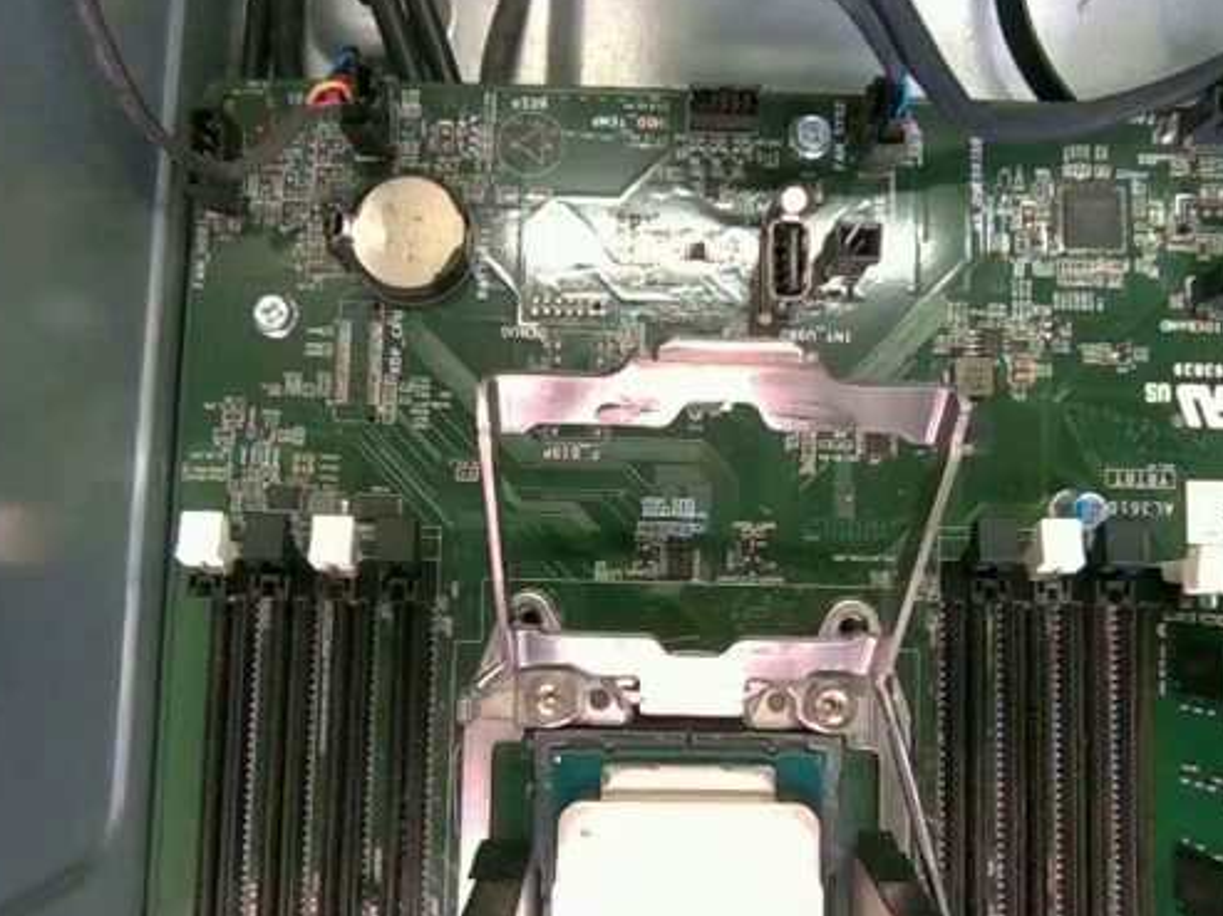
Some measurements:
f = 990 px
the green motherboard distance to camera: 15.8 centimetres
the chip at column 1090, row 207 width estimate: 1.1 centimetres
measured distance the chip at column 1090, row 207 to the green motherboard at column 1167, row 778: 10.0 centimetres
